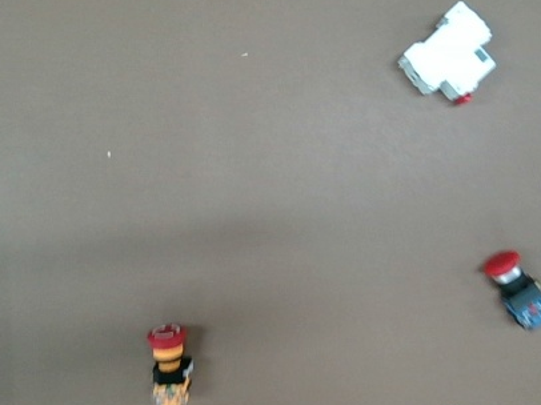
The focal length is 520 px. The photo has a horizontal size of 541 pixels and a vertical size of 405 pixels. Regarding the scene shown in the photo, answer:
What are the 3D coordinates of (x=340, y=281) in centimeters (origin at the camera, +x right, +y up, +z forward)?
(7.2, -8.2, 52.4)

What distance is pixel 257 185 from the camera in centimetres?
52.4

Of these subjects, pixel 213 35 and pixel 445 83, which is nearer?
pixel 445 83

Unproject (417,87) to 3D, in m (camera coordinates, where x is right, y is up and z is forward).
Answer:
(0.145, 0.113, 0.501)

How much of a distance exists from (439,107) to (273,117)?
0.17 metres

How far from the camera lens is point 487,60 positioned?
0.47 m

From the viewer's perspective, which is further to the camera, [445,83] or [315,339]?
[315,339]

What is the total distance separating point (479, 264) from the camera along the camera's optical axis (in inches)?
20.22

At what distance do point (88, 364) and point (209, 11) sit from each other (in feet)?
1.24

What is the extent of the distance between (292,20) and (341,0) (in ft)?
0.17

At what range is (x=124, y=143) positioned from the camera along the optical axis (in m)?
0.53

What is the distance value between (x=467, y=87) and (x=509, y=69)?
0.226ft

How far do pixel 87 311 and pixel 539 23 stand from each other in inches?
21.27

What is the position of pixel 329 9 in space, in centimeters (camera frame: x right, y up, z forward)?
(5.9, 18.8, 51.0)

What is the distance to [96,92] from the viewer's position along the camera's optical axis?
529 millimetres

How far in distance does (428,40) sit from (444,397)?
0.36 meters

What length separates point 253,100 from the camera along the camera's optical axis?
520mm

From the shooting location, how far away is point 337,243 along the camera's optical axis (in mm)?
522

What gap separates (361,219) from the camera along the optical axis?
0.52 metres

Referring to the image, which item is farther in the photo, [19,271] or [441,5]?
[19,271]

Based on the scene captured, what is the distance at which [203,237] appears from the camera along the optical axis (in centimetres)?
53.1
